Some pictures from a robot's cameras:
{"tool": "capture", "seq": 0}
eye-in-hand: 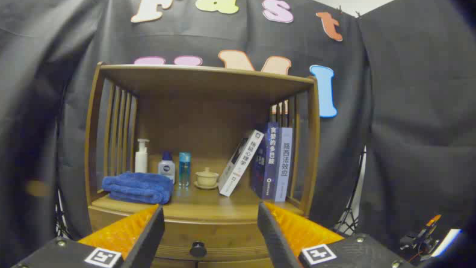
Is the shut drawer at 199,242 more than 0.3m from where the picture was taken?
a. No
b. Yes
b
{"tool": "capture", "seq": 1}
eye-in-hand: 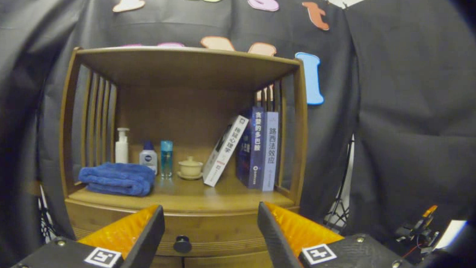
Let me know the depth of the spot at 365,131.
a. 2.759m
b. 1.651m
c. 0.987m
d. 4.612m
c
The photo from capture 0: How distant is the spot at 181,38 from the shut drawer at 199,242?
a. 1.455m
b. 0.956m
b
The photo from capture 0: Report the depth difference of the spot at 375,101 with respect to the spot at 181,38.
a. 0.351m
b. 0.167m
b
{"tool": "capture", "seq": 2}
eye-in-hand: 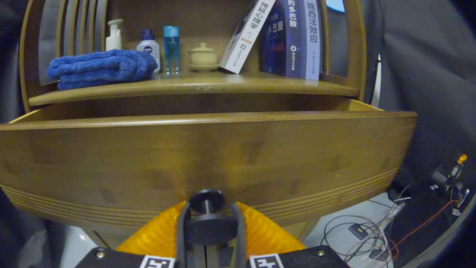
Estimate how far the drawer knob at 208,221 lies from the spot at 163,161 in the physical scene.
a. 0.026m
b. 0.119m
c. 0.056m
c
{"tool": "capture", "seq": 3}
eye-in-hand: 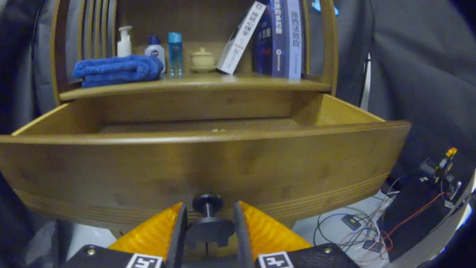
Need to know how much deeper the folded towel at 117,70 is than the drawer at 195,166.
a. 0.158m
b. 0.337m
a
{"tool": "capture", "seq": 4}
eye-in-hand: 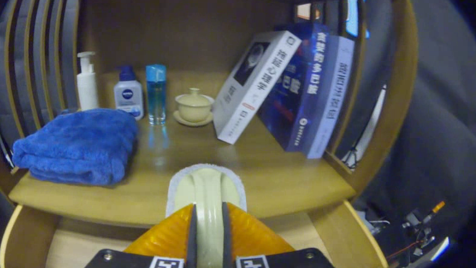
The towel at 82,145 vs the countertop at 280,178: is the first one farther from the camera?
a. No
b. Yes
a
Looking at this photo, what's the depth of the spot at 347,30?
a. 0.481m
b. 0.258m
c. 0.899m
b
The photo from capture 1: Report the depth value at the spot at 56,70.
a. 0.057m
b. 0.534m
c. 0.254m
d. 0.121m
b
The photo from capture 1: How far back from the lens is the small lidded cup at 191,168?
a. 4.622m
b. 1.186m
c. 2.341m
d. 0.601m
d
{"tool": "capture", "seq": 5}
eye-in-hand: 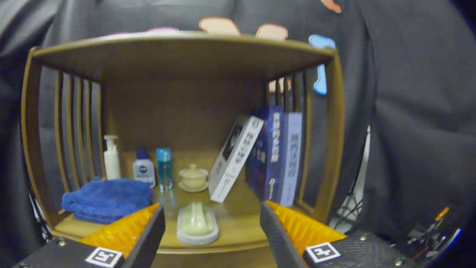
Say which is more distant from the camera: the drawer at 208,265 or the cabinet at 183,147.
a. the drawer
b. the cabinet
b
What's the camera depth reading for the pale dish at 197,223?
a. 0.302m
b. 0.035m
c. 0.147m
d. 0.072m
a
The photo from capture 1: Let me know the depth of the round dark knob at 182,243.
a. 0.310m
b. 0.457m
a
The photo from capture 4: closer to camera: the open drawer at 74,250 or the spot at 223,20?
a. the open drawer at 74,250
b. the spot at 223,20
a
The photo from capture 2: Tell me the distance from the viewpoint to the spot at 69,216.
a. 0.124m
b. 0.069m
a
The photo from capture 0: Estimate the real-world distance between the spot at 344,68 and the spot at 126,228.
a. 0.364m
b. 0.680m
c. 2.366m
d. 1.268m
d
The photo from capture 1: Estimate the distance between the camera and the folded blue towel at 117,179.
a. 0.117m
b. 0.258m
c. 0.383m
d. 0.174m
c
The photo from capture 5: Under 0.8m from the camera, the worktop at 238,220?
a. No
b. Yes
b
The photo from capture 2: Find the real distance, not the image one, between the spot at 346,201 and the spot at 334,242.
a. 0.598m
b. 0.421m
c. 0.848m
c
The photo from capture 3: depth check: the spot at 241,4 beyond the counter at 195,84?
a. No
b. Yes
b
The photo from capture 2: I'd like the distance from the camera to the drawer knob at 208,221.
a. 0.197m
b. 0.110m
b
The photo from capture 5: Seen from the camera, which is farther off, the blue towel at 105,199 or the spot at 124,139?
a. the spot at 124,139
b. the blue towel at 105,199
a
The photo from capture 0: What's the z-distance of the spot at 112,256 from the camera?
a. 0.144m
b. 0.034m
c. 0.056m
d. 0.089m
c
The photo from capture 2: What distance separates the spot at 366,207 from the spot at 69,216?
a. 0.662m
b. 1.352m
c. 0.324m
b
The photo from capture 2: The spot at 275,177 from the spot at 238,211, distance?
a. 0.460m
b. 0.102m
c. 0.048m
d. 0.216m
c
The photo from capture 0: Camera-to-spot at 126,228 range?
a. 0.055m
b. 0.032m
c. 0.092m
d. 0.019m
c
